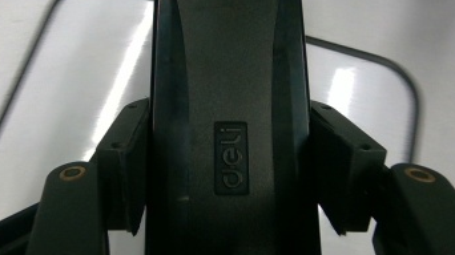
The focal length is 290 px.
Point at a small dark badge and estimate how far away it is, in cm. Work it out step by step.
Position in the image: (230, 132)
Edge pixels: (231, 122), (231, 194)
Size in pixels = 194 - 122 = 72 px
True size ~ 1.9 cm
Distance from the camera = focal length * true size / size in pixels = 290 * 1.9 / 72 = 7.7 cm
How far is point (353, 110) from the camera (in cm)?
11.5
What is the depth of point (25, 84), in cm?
12.4
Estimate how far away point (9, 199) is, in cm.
11.5
